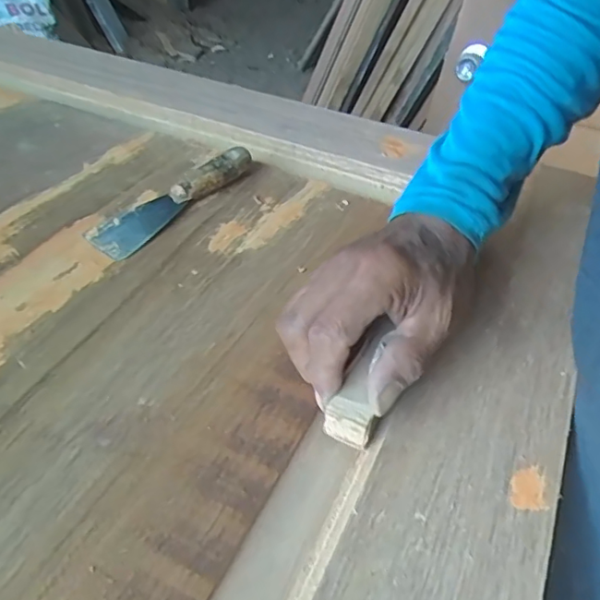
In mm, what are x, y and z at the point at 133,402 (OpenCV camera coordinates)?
(-98, 60, 322)

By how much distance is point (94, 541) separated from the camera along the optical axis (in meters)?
0.26

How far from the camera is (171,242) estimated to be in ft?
1.41

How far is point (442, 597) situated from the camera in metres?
0.25

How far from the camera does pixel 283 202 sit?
48.2 centimetres

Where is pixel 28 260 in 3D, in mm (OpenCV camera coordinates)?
(-201, -29, 405)

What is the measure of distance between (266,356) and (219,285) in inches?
2.90

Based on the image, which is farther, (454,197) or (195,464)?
(454,197)

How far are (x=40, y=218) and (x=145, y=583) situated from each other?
312 millimetres

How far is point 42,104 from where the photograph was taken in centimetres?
59.9

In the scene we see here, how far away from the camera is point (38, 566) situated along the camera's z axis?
25.4cm

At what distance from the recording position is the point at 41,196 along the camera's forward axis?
46.8 centimetres

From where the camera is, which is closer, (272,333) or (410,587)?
(410,587)

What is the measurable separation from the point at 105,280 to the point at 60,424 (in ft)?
0.40

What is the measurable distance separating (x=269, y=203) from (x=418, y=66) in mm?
1218

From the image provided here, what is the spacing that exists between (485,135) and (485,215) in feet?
0.17

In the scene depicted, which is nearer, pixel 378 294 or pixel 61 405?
pixel 378 294

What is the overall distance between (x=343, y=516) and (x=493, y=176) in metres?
0.22

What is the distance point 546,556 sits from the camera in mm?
264

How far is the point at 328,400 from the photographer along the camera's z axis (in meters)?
0.30

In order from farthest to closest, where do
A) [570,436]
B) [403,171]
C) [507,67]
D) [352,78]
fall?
[352,78] > [403,171] > [507,67] > [570,436]

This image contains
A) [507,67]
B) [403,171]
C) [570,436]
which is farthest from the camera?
[403,171]

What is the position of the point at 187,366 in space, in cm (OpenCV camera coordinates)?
(-7.0, 4.2, 34.2)
